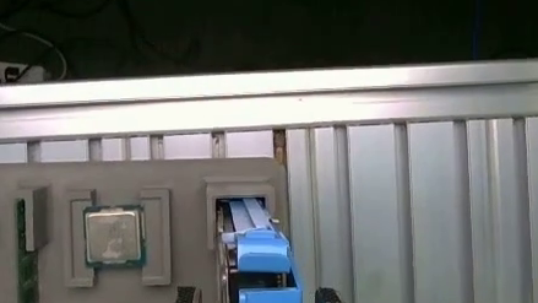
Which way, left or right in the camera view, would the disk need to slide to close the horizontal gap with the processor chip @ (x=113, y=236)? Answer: left
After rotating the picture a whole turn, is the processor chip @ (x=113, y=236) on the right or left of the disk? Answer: left
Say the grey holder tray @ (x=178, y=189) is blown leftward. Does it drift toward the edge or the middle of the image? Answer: the edge
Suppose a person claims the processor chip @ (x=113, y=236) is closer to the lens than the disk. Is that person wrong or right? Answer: wrong
